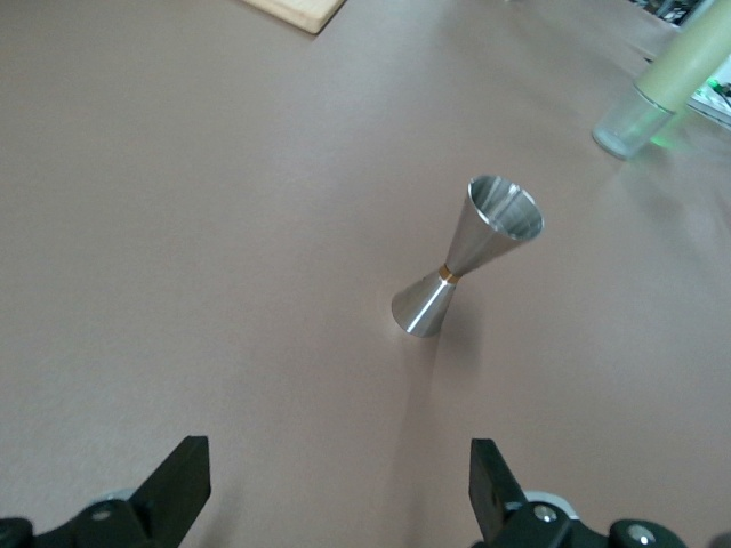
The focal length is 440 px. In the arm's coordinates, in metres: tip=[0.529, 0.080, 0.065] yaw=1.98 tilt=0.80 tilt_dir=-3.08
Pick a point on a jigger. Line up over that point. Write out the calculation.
Jigger: pixel (463, 263)
Going straight down, the gripper lands at: (298, 492)
Error right in the image ~ 0.079 m
Error up in the image ~ 0.123 m
Image right, in the arm's axes = (cos(yaw), sin(yaw)) = (cos(1.98), sin(1.98)) = (-0.398, 0.917)
Image up, in the arm's axes = (-sin(yaw), cos(yaw)) = (-0.917, -0.398)
Move = error right * image right + error up * image up = 0.079 * (-0.398, 0.917) + 0.123 * (-0.917, -0.398) = (-0.144, 0.023) m
Target = tip + move = (0.529, 0.080) + (-0.144, 0.023) = (0.385, 0.103) m
Length of the move = sqrt((-0.144)**2 + 0.023**2) = 0.146 m
Lined up before moving (within 0.02 m)? 0.146 >= 0.02, so no
